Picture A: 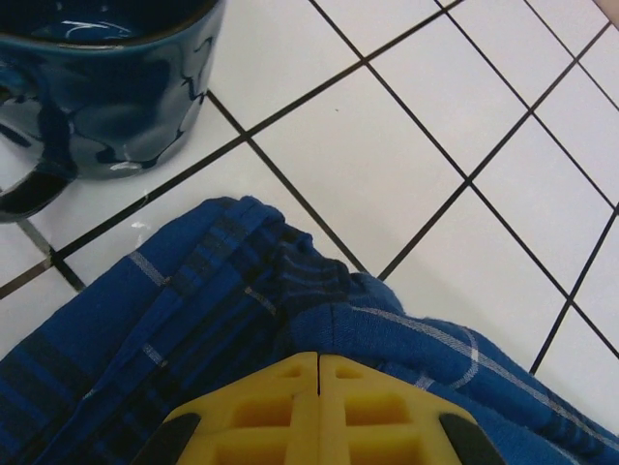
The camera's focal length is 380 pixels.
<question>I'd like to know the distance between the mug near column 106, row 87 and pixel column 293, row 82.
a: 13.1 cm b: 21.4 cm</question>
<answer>a</answer>
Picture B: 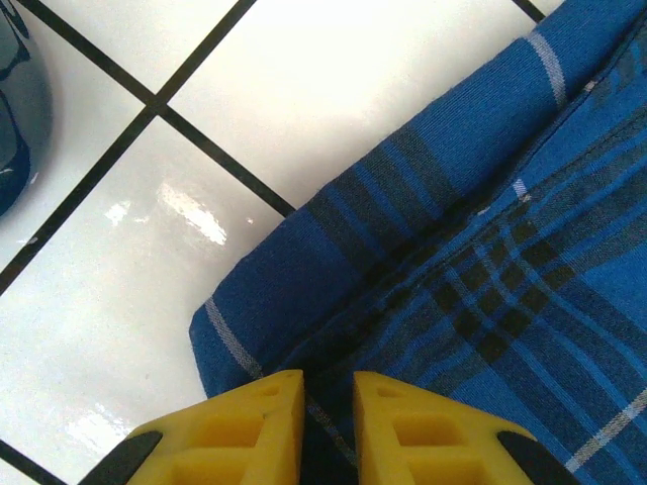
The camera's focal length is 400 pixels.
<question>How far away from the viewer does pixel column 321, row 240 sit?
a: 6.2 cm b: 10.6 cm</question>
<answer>b</answer>
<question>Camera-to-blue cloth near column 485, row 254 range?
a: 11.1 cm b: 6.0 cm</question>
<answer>a</answer>
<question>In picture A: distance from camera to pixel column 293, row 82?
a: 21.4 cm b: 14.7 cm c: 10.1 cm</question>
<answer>a</answer>
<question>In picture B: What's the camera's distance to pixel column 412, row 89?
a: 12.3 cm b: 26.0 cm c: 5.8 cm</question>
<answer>a</answer>
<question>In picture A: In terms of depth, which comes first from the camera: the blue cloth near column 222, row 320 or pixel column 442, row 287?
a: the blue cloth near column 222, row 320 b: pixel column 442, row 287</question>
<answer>a</answer>
